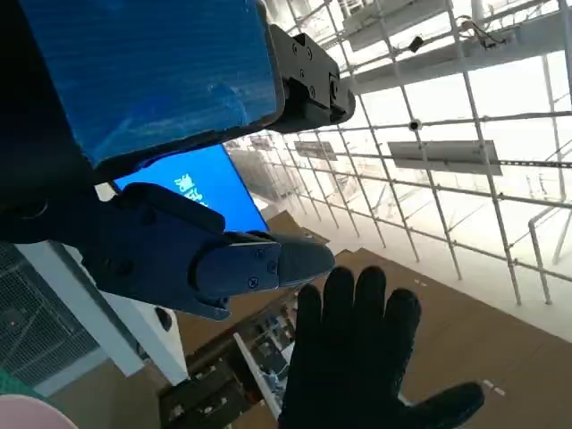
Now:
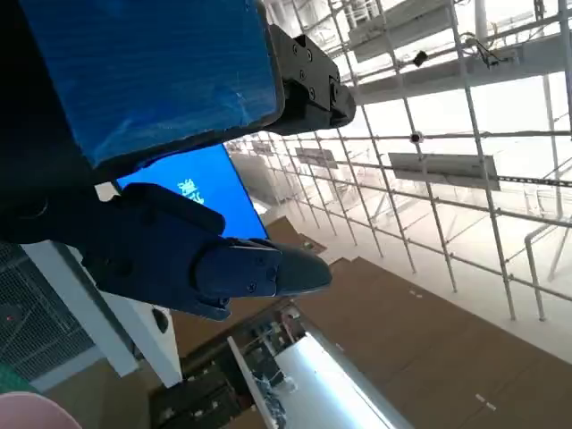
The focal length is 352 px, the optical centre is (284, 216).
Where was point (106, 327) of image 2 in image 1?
[110, 327]
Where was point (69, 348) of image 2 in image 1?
[73, 350]
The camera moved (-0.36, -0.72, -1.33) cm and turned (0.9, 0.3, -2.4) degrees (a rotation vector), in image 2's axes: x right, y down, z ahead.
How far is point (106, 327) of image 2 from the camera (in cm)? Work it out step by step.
In image 1: (110, 327)
Lens distortion: small
With the camera's turn undone = (110, 327) rotated by (-0.9, -0.3, 2.4) degrees = (102, 326)
Disparity in x = 102 - 106 = -4 px, too small to triangulate
Estimated depth ≈ 85.9 cm
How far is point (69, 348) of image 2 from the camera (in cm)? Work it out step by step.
In image 1: (73, 350)
Lens distortion: small
With the camera's turn undone = (73, 350) rotated by (-0.9, -0.3, 2.4) degrees = (64, 348)
Disparity in x = 64 - 69 = -5 px, too small to triangulate
Estimated depth ≈ 93.4 cm
